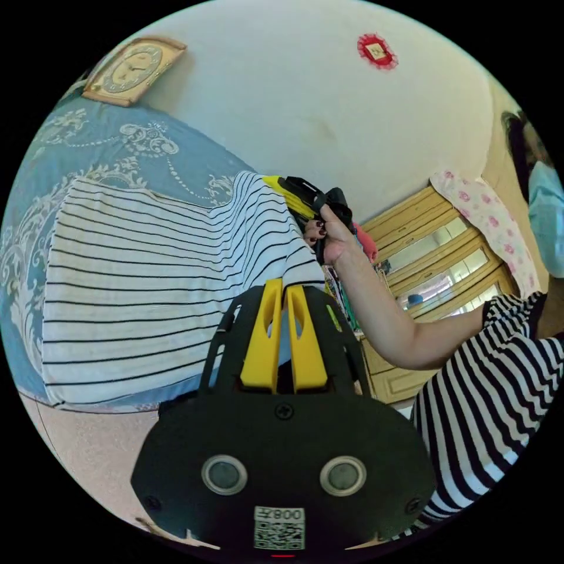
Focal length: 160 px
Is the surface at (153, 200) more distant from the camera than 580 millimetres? Nope.
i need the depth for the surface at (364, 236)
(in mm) 1209 millimetres.
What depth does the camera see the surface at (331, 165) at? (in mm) 898 millimetres.
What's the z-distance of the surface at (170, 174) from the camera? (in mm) 312 millimetres.
